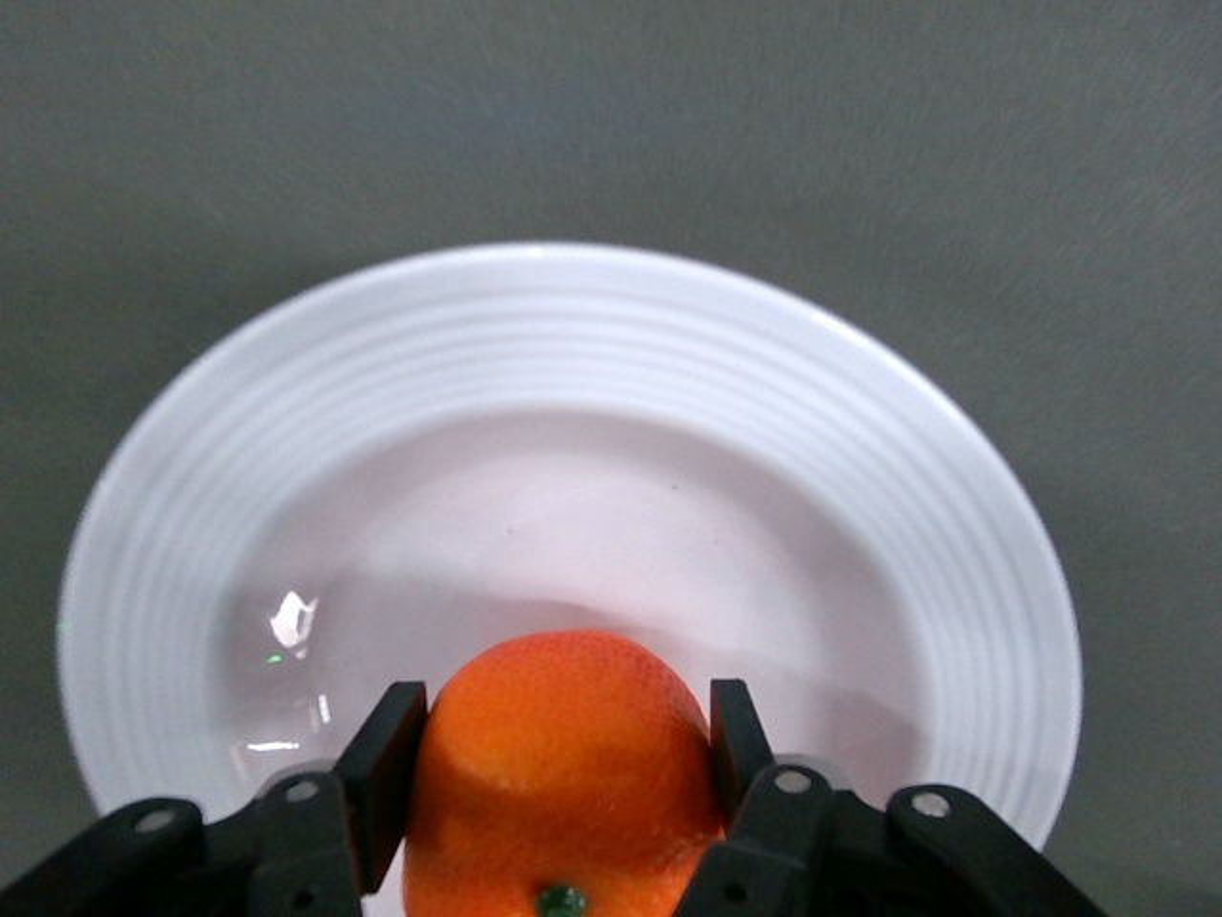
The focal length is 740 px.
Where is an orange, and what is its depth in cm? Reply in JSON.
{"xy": [552, 763], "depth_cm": 12.7}
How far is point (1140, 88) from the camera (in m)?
0.146
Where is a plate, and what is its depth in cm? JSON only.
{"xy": [573, 383], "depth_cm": 14.8}
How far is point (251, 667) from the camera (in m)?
0.173
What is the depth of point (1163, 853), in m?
0.209
